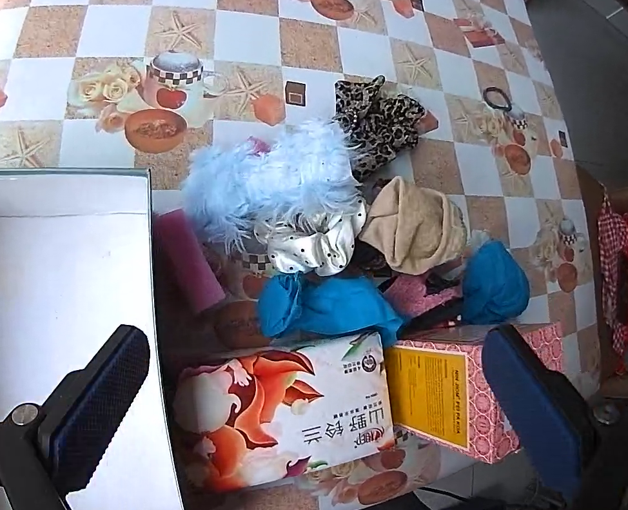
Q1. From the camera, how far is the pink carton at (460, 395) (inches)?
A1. Seen from the camera, the pink carton at (460, 395) lies at a depth of 8.9 in.

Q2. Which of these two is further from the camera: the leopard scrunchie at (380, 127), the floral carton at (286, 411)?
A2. Of the leopard scrunchie at (380, 127) and the floral carton at (286, 411), the one sitting further away is the leopard scrunchie.

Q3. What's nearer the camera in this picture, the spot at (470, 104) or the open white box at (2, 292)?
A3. Of the spot at (470, 104) and the open white box at (2, 292), the camera is closer to the open white box at (2, 292).

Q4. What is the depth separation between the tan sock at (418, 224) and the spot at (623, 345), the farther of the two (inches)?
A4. Taking the tan sock at (418, 224) as the reference, the spot at (623, 345) is farther away by 15.0 in.

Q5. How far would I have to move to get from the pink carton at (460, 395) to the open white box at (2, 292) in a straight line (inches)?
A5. Going straight from the pink carton at (460, 395) to the open white box at (2, 292) covers 13.6 in.

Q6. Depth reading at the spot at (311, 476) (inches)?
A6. From the lens, the spot at (311, 476) is about 12.0 in away.

